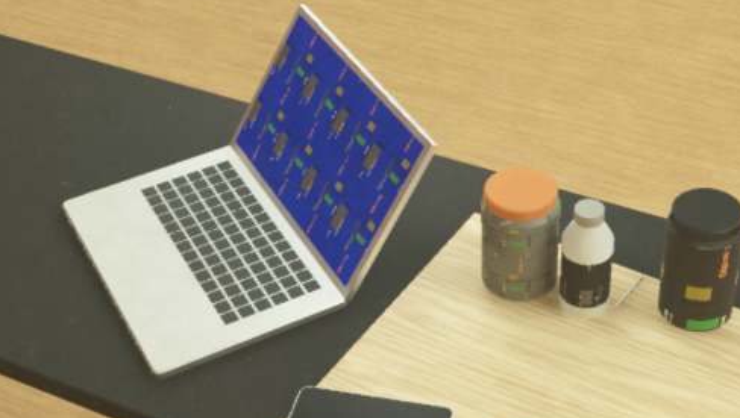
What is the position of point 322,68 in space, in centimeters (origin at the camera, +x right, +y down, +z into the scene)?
(-5.4, -15.8, 150.5)

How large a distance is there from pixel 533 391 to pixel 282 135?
44.5cm

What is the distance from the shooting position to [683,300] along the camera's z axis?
1321 mm

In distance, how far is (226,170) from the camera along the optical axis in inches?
62.61

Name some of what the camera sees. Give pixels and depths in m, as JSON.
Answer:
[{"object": "laptop", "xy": [260, 211], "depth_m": 1.525}, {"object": "jar", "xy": [520, 233], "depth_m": 1.332}, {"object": "bottle", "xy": [586, 262], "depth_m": 1.325}]

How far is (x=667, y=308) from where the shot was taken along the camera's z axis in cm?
134.5

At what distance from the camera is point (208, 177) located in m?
1.579

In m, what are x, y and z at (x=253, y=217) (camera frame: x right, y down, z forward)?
(-0.132, 0.010, 1.517)

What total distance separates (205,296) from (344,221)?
169mm

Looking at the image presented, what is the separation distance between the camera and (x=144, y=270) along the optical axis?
4.789ft

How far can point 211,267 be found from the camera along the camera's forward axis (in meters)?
1.455

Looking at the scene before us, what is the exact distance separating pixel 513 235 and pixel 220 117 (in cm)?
51.3

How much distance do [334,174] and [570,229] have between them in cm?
27.8

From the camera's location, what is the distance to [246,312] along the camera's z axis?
4.579ft

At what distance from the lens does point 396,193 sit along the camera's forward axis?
4.482ft
